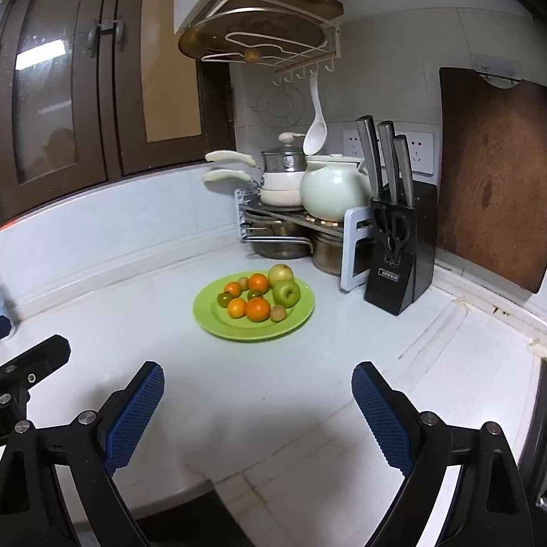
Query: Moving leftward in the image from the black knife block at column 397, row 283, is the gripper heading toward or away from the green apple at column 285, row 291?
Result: toward
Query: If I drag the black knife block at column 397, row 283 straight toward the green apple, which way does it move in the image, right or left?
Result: left
